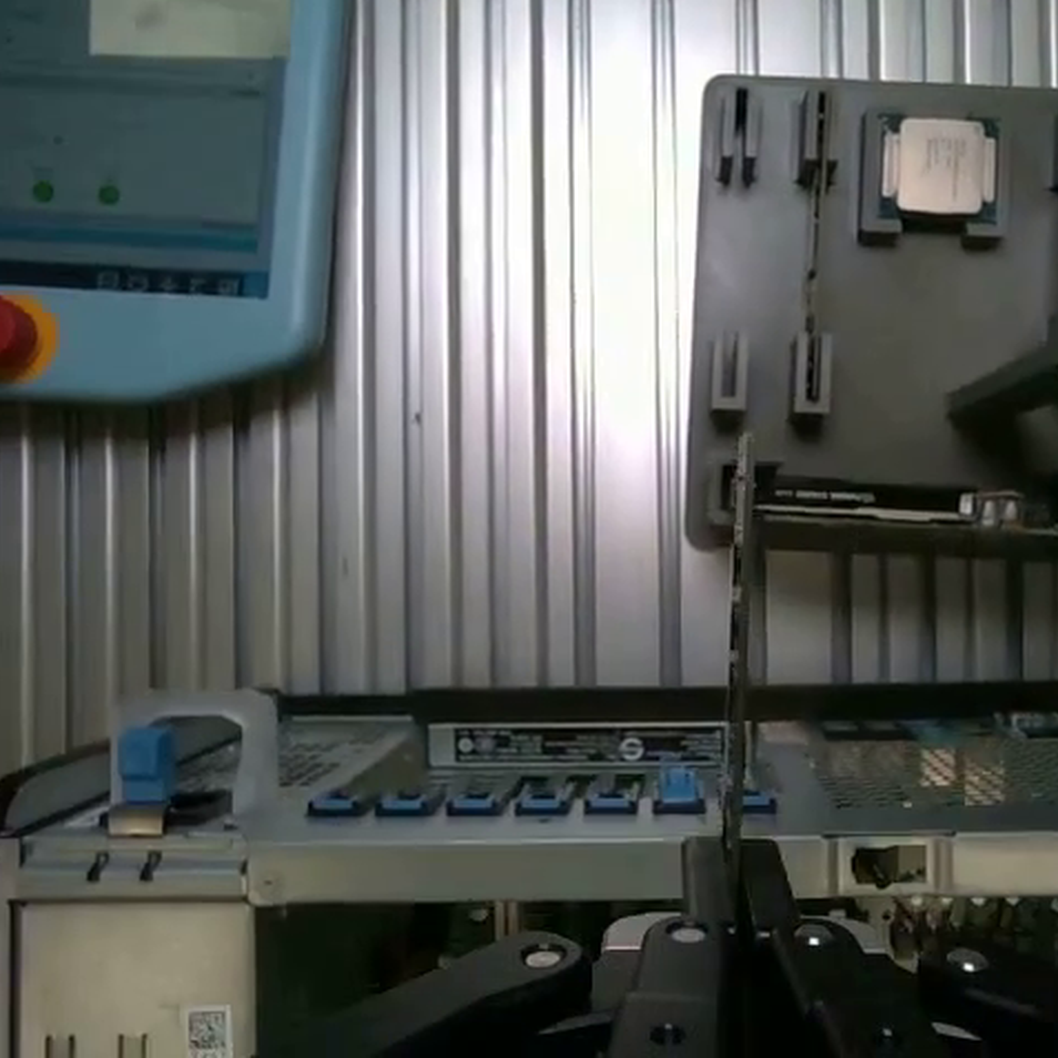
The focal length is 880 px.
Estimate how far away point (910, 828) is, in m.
0.24
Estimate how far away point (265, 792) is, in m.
0.26
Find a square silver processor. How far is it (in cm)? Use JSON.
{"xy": [941, 160], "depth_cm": 38.3}
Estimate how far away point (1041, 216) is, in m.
0.40
